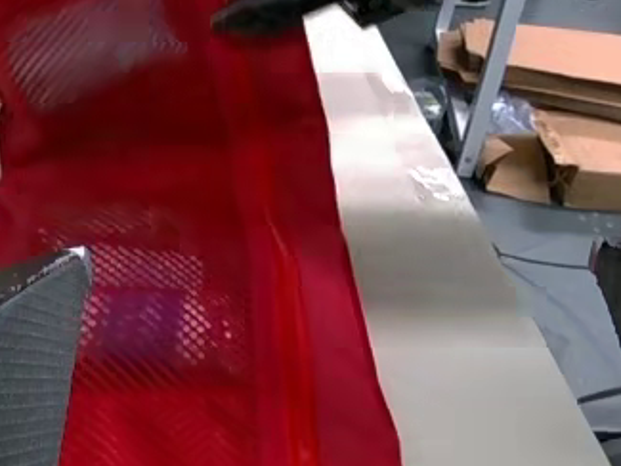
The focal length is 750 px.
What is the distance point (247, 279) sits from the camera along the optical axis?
1.071 feet

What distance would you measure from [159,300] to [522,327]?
0.160 m

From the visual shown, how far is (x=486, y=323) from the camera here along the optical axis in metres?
0.339

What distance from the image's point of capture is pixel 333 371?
30.0 centimetres

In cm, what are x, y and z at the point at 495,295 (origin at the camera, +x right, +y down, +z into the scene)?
(8.5, 2.9, 35.4)

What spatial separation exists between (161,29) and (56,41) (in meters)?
0.049

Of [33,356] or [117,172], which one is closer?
[33,356]

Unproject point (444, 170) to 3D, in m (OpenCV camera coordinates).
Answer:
(0.075, -0.035, 0.426)

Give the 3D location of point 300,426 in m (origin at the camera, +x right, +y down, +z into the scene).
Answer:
(-0.004, 0.071, 0.278)

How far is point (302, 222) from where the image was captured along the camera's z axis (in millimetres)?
358

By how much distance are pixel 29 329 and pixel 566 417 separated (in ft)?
0.875

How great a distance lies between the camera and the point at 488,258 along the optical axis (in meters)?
0.373

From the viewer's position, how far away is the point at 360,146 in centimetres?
43.6

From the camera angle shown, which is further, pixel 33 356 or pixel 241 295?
pixel 241 295

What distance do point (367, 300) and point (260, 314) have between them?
0.173 ft

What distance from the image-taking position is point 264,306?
31.6 centimetres

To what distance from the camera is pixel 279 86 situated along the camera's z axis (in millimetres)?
371

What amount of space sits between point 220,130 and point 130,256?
8.4 centimetres

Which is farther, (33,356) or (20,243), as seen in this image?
(20,243)

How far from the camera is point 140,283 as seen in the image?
31.8cm

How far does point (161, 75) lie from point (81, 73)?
38 mm
